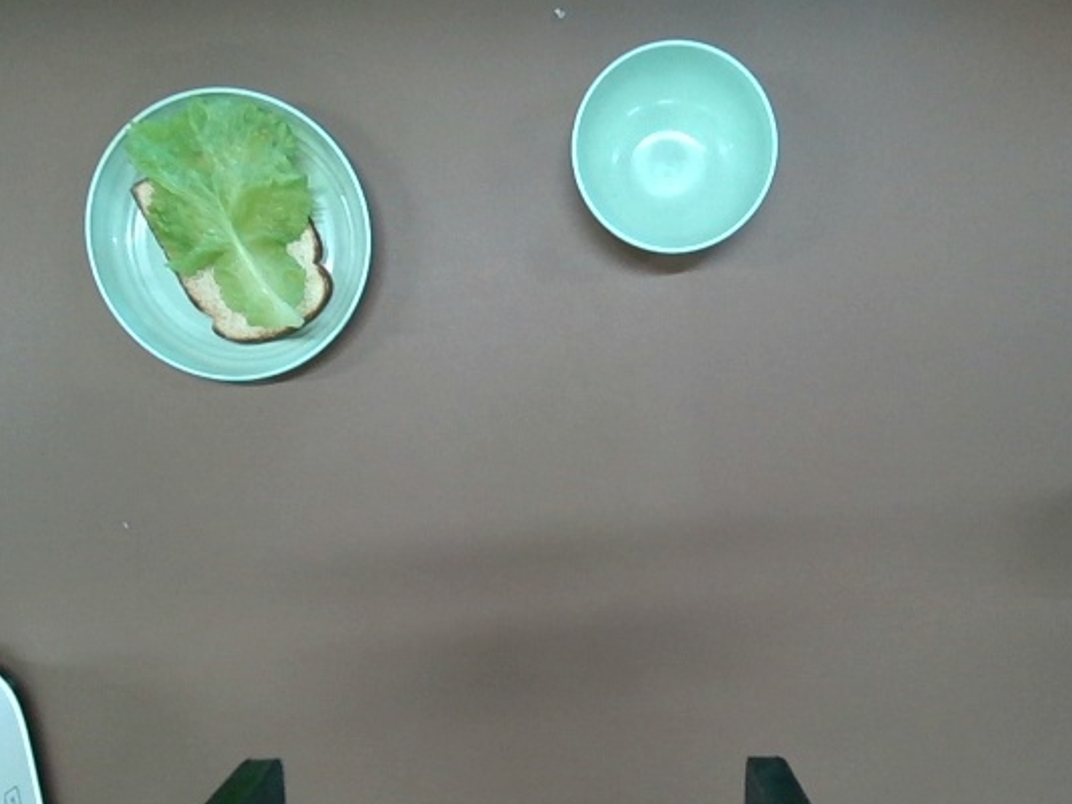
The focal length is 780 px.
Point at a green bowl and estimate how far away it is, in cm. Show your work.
Location: (674, 127)
Edges: (675, 41), (675, 252)
Size in the image = 252 − 41 = 211 px
Real size ≈ 13.4 cm
Depth = focal length × real size ÷ size in the image = 780 × 13.4 ÷ 211 = 49.5 cm
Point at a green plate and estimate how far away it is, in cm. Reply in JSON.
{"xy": [142, 291], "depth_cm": 55.9}
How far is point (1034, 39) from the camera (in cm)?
55.1
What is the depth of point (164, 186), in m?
0.53
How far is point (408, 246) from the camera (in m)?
0.57
